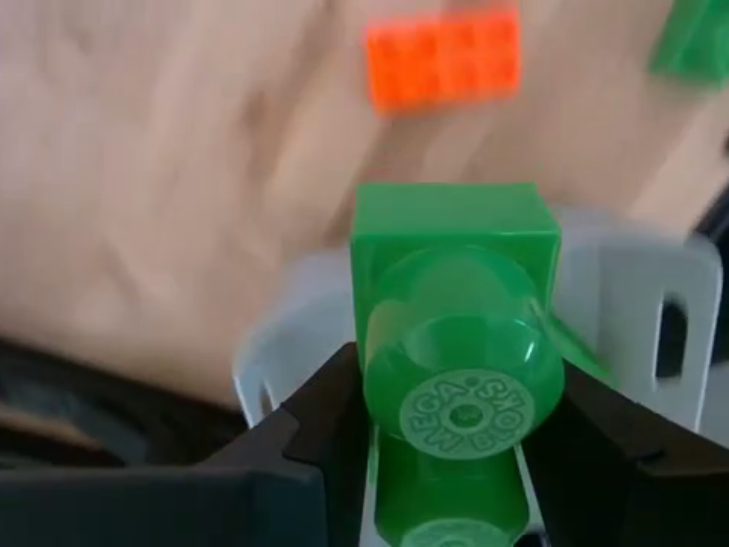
**Question:** I'd like the distance from the camera to pixel x=362, y=248.
**Answer:** 0.076 m

**Question:** Looking at this photo, what's the depth of the green block at x=456, y=342?
**Answer:** 0.063 m

**Question:** Can you tell me whether pixel x=608, y=500 or pixel x=31, y=160 is closer to the camera?
**Answer:** pixel x=608, y=500

**Question:** Identify whichever of pixel x=76, y=38 and the grey tray at x=635, y=310 lies farther from the camera.
**Answer:** the grey tray at x=635, y=310

**Question:** checking depth order, pixel x=75, y=248 or pixel x=521, y=385 nearer the camera?
**Answer:** pixel x=521, y=385

